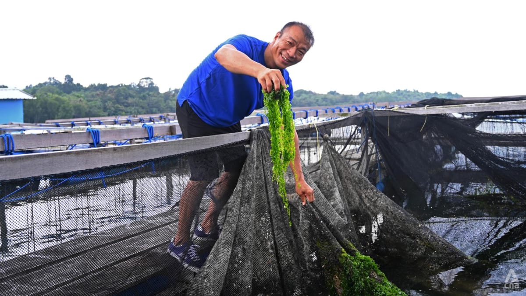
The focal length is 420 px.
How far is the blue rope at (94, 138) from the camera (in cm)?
608.0
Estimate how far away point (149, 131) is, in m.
6.84
